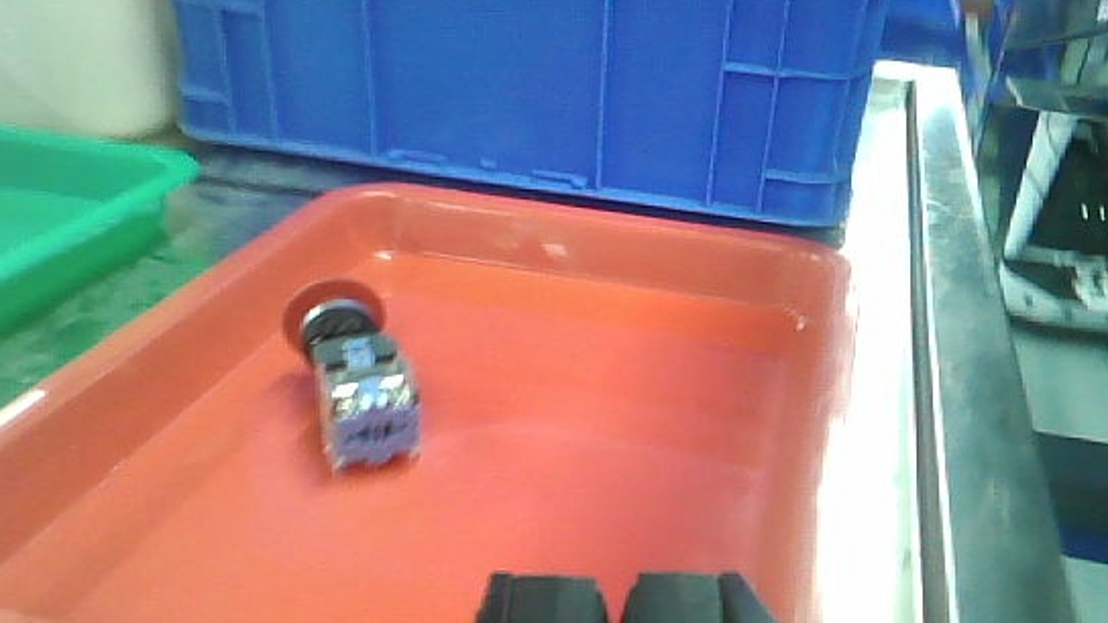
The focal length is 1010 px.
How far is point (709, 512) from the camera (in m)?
0.327
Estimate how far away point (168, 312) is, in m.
0.368
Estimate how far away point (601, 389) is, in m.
0.387
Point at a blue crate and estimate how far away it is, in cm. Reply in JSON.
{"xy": [662, 66], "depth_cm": 53.9}
